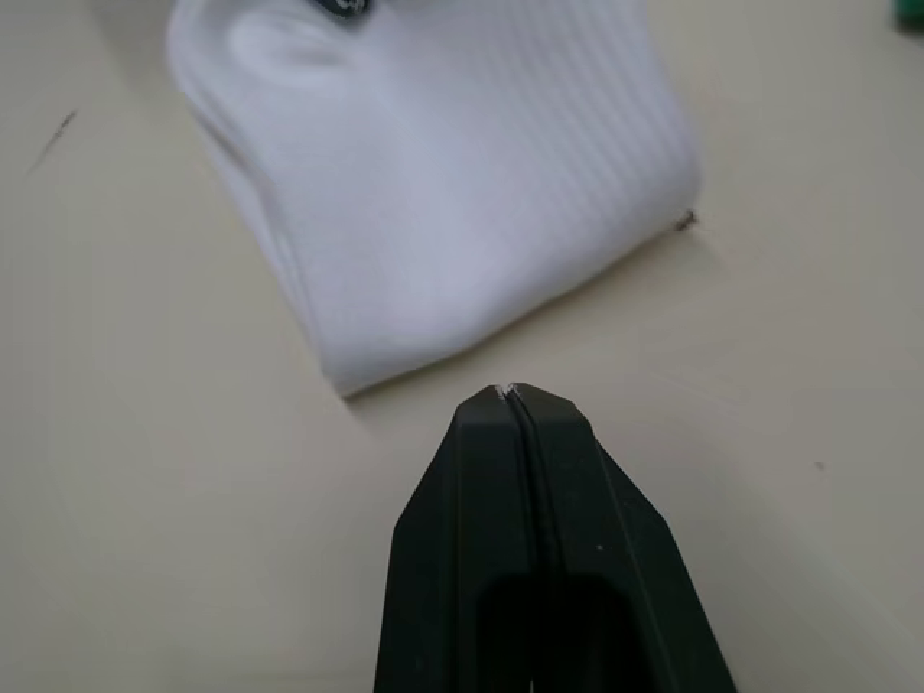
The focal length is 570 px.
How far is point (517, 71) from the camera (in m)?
0.115
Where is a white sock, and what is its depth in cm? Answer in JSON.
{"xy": [438, 165], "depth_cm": 11.7}
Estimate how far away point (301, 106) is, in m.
0.124
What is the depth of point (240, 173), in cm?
12.4
